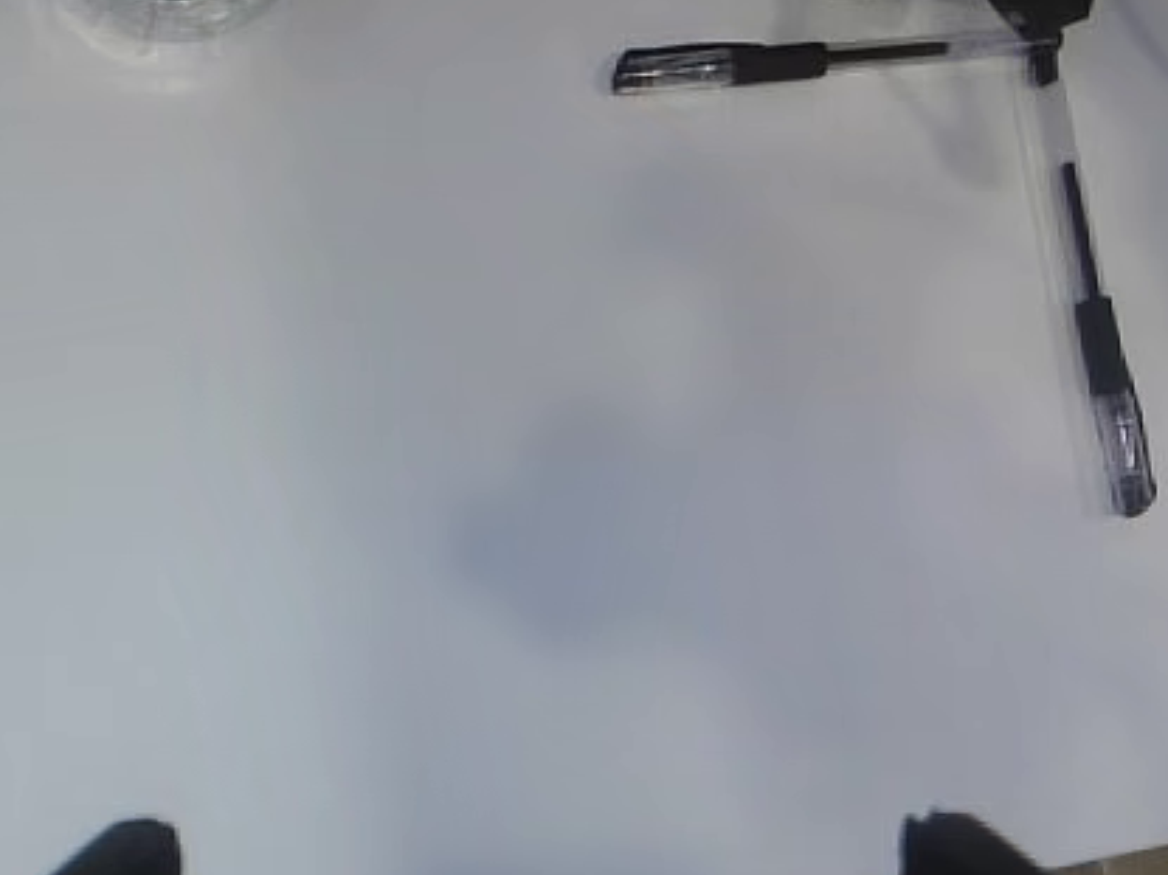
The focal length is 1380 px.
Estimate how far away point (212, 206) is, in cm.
38.2
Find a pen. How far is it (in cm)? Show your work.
Location: (1096, 322)
Opposite edges: (1038, 47), (1138, 512)
Apparent span = √((1138 − 1038)² + (512 − 47)²) = 476 px
True span ≈ 15.2 cm
Distance = focal length × true span ÷ apparent span = 1380 × 15.2 ÷ 476 = 44.1 cm
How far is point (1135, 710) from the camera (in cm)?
40.9
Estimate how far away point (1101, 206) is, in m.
0.439
